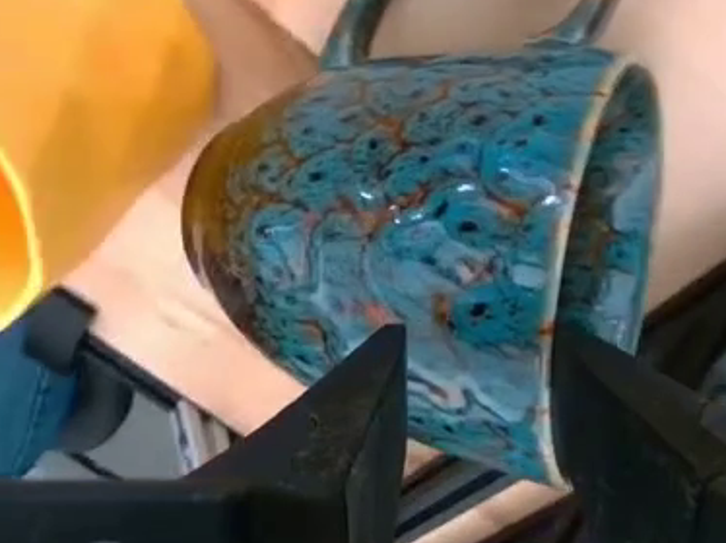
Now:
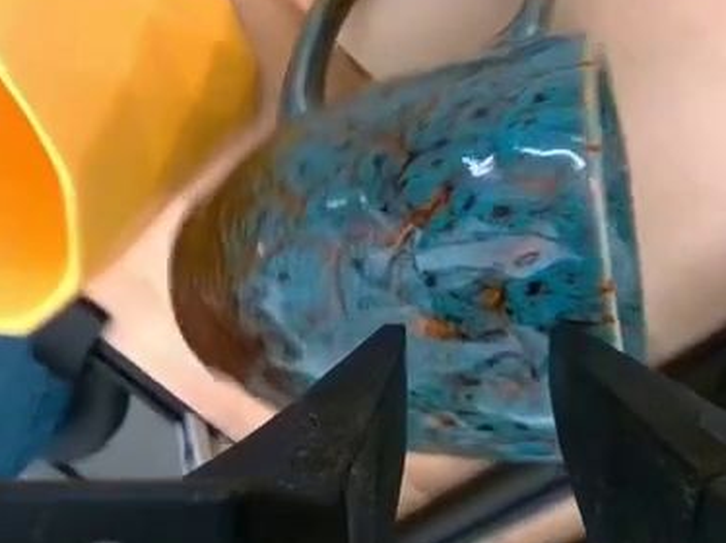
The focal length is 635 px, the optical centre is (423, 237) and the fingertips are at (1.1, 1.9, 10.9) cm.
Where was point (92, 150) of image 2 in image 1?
[42, 152]
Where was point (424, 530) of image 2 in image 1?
[414, 502]
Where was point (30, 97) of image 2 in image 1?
out of view
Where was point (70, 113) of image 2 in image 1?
[21, 116]
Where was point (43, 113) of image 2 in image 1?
out of view
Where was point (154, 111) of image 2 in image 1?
[109, 110]
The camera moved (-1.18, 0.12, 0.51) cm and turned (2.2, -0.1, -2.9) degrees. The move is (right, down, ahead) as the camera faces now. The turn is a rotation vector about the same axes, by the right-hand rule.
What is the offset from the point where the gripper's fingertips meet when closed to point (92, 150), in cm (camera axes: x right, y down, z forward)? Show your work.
In image 1: (42, 152)
Lens distortion: small
Corrected for the turn = (42, 152) rotated by (-2.2, 0.1, 2.9) degrees = (50, 158)
Parallax in x = 50 - 92 = -42 px
Pixels from centre = 50 - 423 = -373 px
Depth = (focal length * move right - pixels from centre * move ahead) / parallax = (635 * (-1.18) - (-373) * 0.51) / (-42) = (-749.3 - (-190.23)) / (-42) = -559.07 / (-42) = 13.3 cm
Right of the camera = (x - centre x) * depth / focal length = (92 - 423) * 13.3 / 635 = -6.9 cm
Down from the camera = (y - centre y) * depth / focal length = (150 - 237) * 13.3 / 635 = -1.8 cm
Offset = (right, down, depth) - fingertips = (-6.9, -1.8, 13.3) - (1.1, 1.9, 10.9) = (-8.0, -3.7, 2.4) cm
Is that point where the fingertips would close? no
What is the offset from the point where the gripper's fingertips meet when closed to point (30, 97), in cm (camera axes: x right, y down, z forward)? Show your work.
In image 1: out of view, so can't triangulate
Depth ≈ 12.1 cm
Right of the camera = (x - centre x) * depth / focal length = (30 - 423) * 12.1 / 635 = -7.5 cm
Down from the camera = (y - centre y) * depth / focal length = (97 - 237) * 12.1 / 635 = -2.7 cm
Offset = (right, down, depth) - fingertips = (-7.5, -2.7, 12.1) - (1.1, 1.9, 10.9) = (-8.6, -4.6, 1.2) cm
Is that point where the fingertips would close? no
